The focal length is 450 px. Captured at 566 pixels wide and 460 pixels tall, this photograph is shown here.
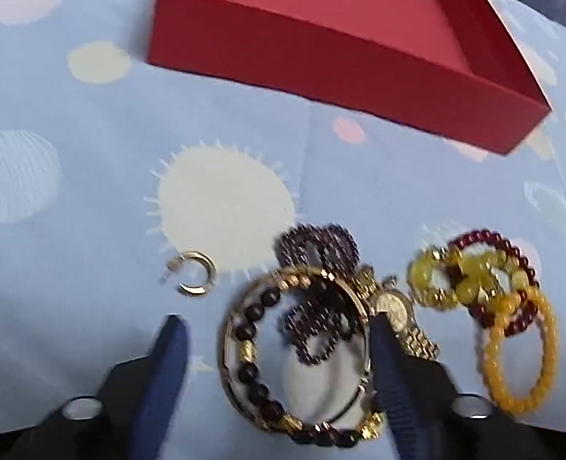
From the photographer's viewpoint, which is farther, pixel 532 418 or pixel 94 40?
pixel 94 40

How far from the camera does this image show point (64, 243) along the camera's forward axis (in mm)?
154

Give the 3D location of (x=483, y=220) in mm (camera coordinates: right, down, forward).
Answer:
(114, -4, 235)

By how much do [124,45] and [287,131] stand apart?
10.0 centimetres

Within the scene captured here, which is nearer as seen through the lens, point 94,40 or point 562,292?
point 94,40

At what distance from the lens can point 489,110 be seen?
0.236 m

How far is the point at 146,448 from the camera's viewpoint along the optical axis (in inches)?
3.07

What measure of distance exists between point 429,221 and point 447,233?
0.040 feet

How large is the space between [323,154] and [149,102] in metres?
0.090

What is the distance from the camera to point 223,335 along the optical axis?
0.519 feet

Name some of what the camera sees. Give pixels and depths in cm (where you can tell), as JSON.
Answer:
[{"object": "small gold earring", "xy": [196, 274], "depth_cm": 16.7}, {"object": "purple bead string", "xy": [317, 246]}, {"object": "gold watch", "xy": [393, 307]}]

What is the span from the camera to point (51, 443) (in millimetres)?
66

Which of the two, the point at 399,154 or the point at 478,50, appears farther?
the point at 478,50

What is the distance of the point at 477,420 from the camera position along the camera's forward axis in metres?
0.071

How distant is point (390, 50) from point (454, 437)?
0.186m

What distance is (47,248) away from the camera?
0.151 meters

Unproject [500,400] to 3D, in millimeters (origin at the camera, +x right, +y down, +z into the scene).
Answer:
(99, 79, 176)

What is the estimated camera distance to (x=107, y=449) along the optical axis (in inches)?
2.78
